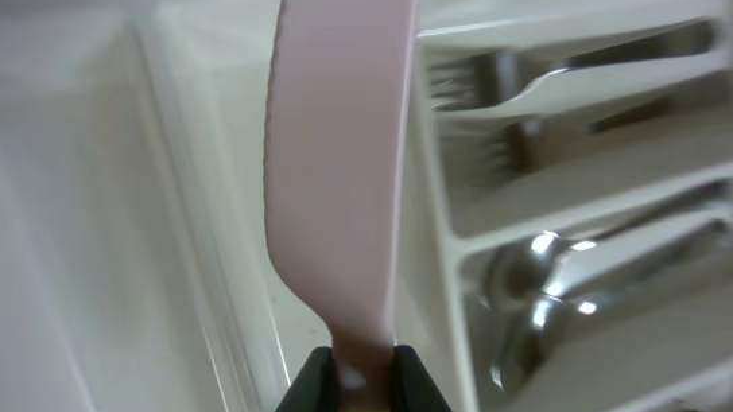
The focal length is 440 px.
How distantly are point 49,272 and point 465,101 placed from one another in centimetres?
19.5

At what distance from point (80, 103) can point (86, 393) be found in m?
0.121

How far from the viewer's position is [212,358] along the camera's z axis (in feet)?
0.638

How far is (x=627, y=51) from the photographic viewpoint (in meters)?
0.238

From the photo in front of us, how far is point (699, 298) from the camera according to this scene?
0.863 ft

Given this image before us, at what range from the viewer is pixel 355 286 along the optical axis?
84mm

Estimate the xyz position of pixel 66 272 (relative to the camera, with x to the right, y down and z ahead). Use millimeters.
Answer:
(-121, 27, 175)

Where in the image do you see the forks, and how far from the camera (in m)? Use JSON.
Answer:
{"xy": [623, 50], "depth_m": 0.237}

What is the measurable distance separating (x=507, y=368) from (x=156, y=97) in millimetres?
204

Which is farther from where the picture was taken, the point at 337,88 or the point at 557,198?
the point at 557,198

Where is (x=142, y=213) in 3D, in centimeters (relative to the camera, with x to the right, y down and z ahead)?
(-9.3, 0.3, 18.1)

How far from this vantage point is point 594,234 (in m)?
0.248

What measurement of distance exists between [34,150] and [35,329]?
0.072 m

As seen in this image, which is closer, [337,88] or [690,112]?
[337,88]

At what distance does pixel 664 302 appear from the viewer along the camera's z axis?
263mm

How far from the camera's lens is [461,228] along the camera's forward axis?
0.599 ft

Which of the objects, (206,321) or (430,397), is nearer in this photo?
(430,397)

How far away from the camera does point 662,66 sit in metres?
0.244

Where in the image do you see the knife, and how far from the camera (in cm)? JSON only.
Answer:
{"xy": [341, 174], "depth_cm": 8.0}
